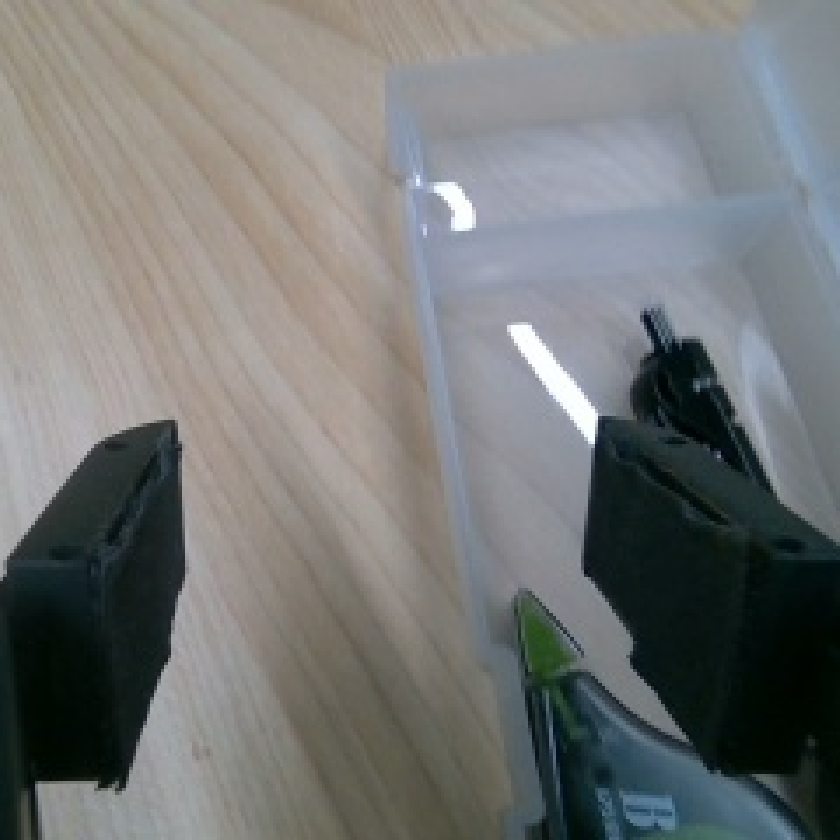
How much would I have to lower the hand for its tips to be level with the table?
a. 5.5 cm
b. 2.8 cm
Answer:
b.
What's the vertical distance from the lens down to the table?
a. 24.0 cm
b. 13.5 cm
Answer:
b.
